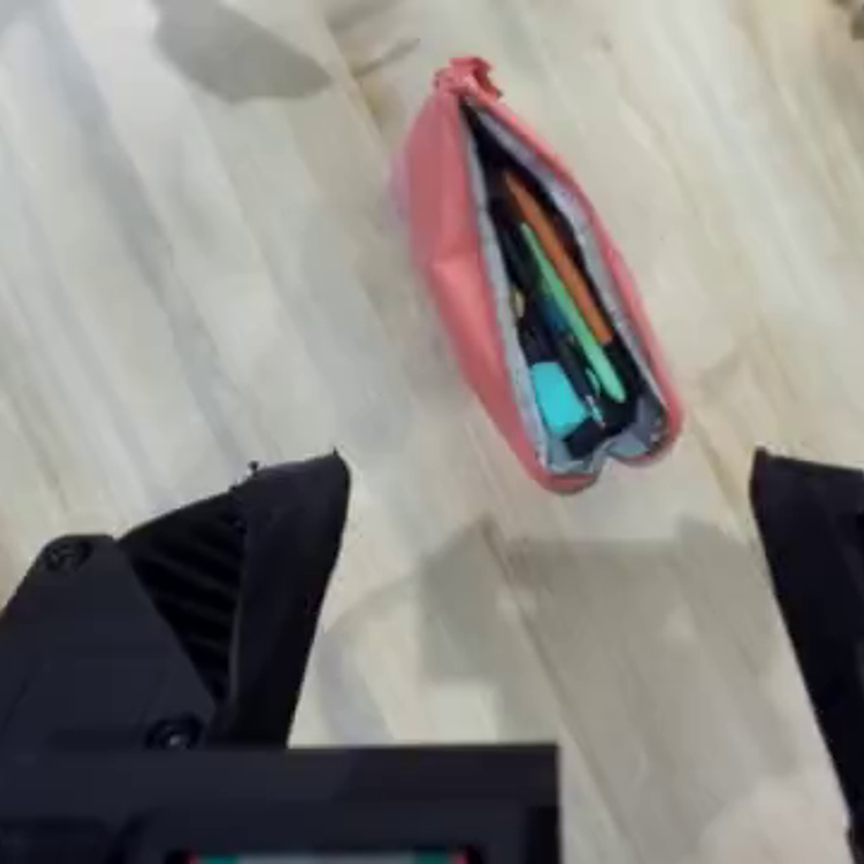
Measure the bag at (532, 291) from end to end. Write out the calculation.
True span: about 21.1 cm
Opposite edges: (439, 75), (605, 459)
Span in the image = sqrt((605 - 439)^2 + (459 - 75)^2) = 418 px
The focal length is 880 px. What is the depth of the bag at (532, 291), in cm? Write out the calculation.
Distance = focal length * true span / span in the image = 880 * 21.1 / 418 = 44.4 cm
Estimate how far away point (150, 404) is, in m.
0.50
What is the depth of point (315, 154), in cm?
51.3
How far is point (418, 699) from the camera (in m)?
0.49
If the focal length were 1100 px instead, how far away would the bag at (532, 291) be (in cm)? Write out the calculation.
Distance = focal length * true span / span in the image = 1100 * 21.1 / 418 = 55.5 cm
